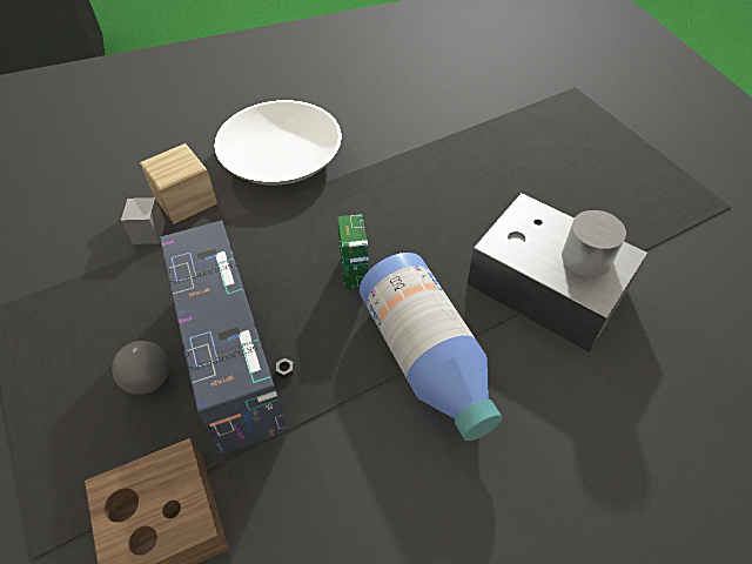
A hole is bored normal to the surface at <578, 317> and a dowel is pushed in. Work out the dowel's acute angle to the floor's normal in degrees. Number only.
90
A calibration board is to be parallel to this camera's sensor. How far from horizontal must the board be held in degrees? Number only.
38
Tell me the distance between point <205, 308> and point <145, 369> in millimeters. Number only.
66
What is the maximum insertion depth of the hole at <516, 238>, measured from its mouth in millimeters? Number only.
3
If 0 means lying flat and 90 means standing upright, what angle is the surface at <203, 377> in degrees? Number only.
0
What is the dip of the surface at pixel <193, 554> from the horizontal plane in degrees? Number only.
90
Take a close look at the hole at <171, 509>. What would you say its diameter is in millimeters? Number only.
11
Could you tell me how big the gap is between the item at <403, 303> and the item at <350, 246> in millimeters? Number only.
21
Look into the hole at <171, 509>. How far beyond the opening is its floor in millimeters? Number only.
18
